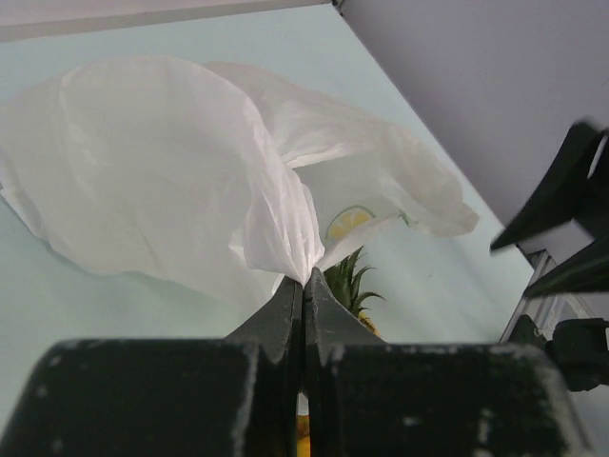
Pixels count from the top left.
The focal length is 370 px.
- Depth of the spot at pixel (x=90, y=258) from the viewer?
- 35.5cm
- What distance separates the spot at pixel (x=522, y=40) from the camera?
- 66.1cm
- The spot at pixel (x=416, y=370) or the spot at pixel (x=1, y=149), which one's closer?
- The spot at pixel (x=416, y=370)
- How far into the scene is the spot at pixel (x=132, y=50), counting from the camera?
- 48.3cm
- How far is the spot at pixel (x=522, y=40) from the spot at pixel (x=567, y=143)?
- 48.7cm
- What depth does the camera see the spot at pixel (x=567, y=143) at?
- 29.8cm
